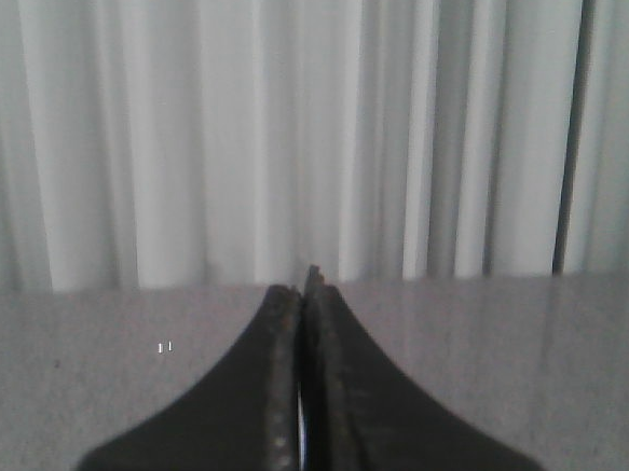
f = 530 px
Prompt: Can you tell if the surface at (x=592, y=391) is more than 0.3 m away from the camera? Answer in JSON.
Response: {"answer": true}

